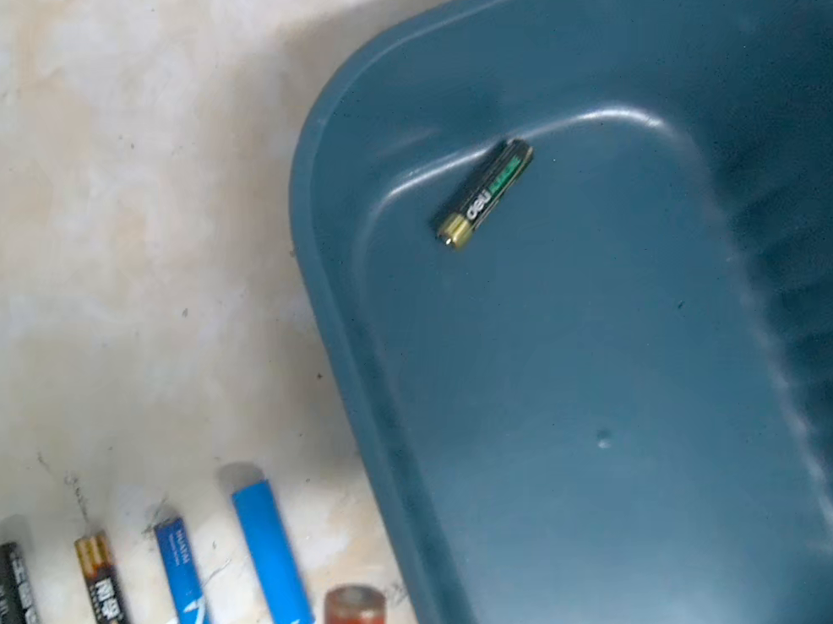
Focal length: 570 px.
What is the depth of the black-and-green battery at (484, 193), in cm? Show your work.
Physical span ≈ 4.5 cm
Edges: (444, 242), (526, 142)
Span in pixels = √((526 − 444)² + (242 − 142)²) = 129 px
Distance = focal length × physical span / span in pixels = 570 × 4.5 / 129 = 19.9 cm
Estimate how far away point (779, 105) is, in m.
0.18
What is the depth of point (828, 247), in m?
0.18
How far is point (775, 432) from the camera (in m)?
0.20
